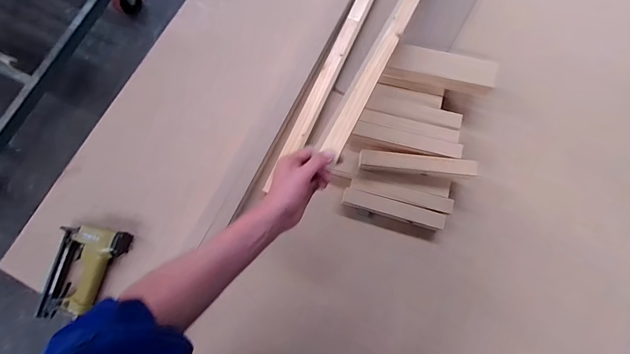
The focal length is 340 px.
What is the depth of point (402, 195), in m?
0.706
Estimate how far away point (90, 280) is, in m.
0.669
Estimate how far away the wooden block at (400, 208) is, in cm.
72.4
